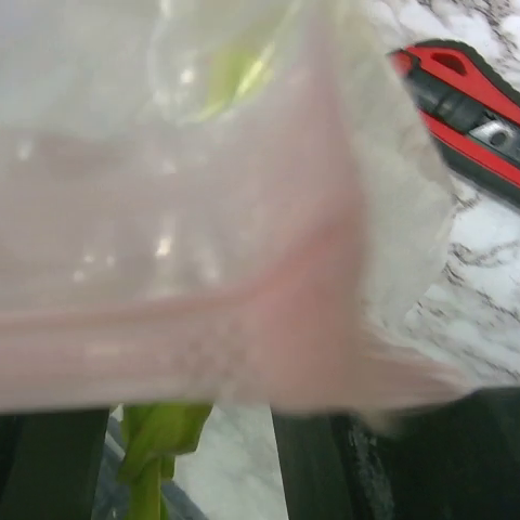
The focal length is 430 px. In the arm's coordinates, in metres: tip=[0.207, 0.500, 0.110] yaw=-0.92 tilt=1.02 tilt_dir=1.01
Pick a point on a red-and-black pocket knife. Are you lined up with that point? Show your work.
Red-and-black pocket knife: pixel (492, 134)
Going straight down, the gripper lands at: (231, 313)
Gap right in the picture ≈ 0.098 m
Gap up in the picture ≈ 0.071 m
Picture right, in the arm's axes = (cos(yaw), sin(yaw)) = (cos(-0.92), sin(-0.92)) = (0.606, -0.796)
Picture up, in the arm's axes = (-sin(yaw), cos(yaw)) = (0.796, 0.606)
Move = gap right * picture right + gap up * picture up = 0.098 * (0.606, -0.796) + 0.071 * (0.796, 0.606) = (0.116, -0.035) m
Goal = tip + move = (0.207, 0.500) + (0.116, -0.035) = (0.323, 0.465) m
Length of the move = sqrt(0.116^2 + (-0.035)^2) = 0.121 m
Lined up (within 0.02 m)? 0.121 >= 0.02, so no
